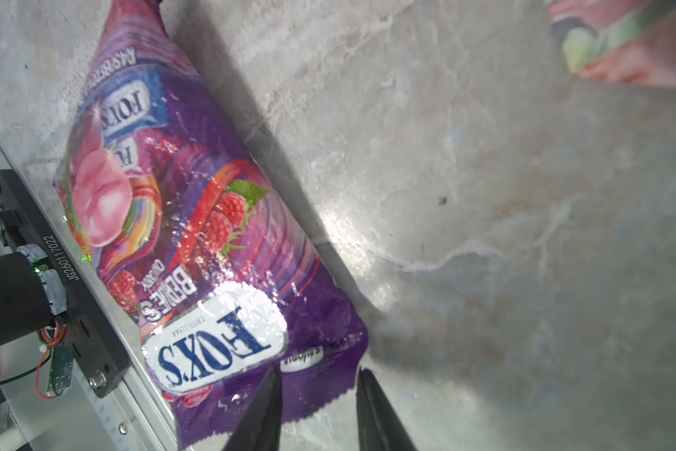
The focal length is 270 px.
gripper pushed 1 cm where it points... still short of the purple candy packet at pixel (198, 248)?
Yes
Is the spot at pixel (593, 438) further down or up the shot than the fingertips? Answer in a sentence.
In the shot, the spot at pixel (593, 438) appears further down.
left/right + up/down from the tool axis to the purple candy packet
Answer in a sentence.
The lateral and vertical move bringing the gripper in line with the purple candy packet is 4.2 cm to the left and 3.8 cm up.
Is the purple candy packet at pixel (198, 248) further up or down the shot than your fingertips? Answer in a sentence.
The purple candy packet at pixel (198, 248) is further up in the shot.
